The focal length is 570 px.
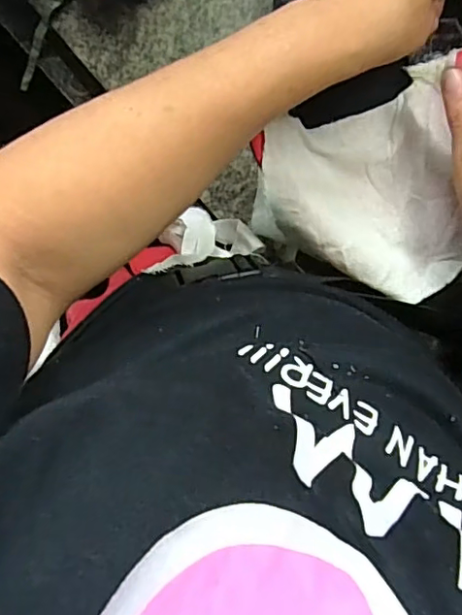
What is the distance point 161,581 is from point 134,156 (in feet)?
0.575

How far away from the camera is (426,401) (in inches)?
11.38

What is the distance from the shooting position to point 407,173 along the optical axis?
39.6 cm

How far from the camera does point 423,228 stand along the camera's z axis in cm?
40.1

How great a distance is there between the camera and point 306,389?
0.884 ft

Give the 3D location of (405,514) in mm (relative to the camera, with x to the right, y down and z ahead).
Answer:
(68, 81, 230)

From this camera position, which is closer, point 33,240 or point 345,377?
point 33,240

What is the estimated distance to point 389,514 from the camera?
0.225 m

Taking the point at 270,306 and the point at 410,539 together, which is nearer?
the point at 410,539

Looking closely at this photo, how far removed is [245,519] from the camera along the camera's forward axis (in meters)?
0.180

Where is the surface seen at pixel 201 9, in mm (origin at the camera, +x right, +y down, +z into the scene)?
(-21, -214, 393)

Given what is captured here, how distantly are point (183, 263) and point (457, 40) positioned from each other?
24.6 centimetres

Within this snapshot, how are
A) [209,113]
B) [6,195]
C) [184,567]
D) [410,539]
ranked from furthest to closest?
[209,113] > [6,195] > [410,539] > [184,567]

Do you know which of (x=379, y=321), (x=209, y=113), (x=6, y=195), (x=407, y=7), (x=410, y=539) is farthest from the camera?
(x=379, y=321)

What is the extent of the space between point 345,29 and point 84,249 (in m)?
0.176

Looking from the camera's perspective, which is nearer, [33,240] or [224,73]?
[33,240]

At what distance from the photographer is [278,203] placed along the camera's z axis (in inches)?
14.28

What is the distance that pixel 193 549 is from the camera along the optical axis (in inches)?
6.43

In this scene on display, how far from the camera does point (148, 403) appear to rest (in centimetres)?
20.8

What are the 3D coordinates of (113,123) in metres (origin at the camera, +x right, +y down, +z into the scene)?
(-0.054, -0.084, 0.256)

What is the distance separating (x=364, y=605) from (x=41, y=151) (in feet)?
0.713

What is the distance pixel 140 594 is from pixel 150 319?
0.187 metres

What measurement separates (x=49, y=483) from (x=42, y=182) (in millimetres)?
135
